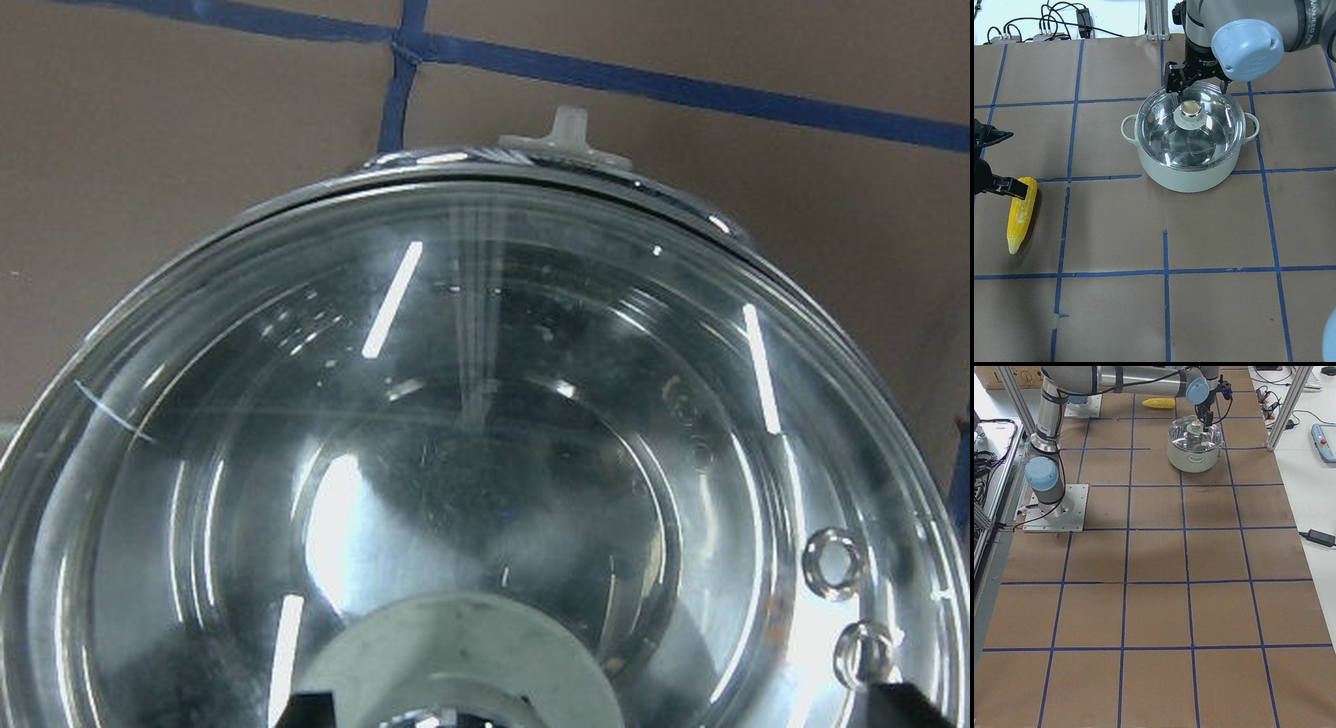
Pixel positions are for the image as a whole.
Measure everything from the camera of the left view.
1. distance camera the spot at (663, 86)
Looks like 12.6 inches.
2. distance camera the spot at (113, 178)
Looks like 13.2 inches.
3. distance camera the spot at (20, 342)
Looks like 13.5 inches.
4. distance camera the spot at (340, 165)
Looks like 13.0 inches.
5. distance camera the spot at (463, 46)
Looks like 12.8 inches.
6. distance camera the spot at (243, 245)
Looks like 7.9 inches.
